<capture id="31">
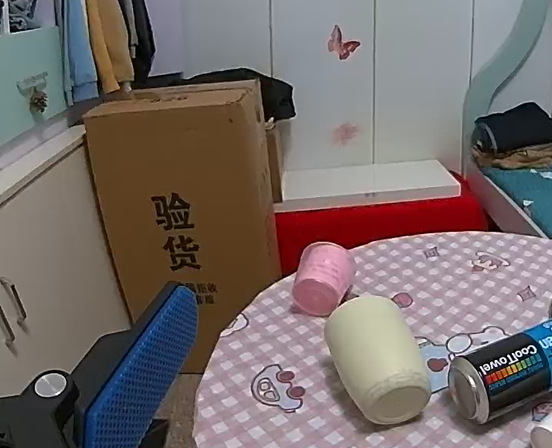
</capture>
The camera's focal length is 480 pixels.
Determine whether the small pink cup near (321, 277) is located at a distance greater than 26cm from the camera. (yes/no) Yes
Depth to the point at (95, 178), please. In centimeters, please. Approximately 119cm
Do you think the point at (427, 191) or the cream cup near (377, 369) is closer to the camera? The cream cup near (377, 369)
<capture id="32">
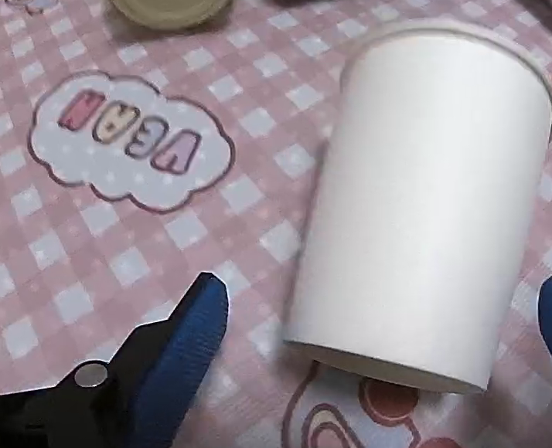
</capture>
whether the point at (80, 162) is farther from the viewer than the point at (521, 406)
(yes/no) Yes
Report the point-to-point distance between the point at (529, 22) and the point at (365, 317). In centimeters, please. Approximately 22cm
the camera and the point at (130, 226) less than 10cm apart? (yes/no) No
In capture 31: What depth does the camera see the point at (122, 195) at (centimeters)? Approximately 121cm
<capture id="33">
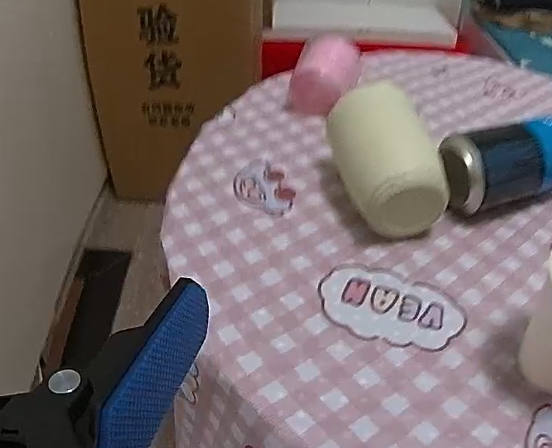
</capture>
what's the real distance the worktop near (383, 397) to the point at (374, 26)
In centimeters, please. Approximately 146cm
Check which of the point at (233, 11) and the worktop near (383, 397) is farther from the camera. The point at (233, 11)
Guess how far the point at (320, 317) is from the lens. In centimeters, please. Approximately 30cm
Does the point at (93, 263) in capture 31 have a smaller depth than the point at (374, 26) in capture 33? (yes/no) Yes
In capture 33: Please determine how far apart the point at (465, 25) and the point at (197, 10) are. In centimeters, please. Approximately 111cm
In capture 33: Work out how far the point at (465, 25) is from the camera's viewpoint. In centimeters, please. Approximately 160cm
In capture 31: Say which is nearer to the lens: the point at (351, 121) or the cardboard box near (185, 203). The cardboard box near (185, 203)
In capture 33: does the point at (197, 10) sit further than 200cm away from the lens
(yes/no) No
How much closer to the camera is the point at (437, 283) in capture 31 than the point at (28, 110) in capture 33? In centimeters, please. 34cm
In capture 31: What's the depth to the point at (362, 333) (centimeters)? Approximately 40cm
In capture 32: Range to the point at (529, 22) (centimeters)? Approximately 22cm
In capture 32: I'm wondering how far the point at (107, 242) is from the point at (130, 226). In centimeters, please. Approximately 1cm
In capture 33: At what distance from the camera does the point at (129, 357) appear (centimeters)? Approximately 9cm
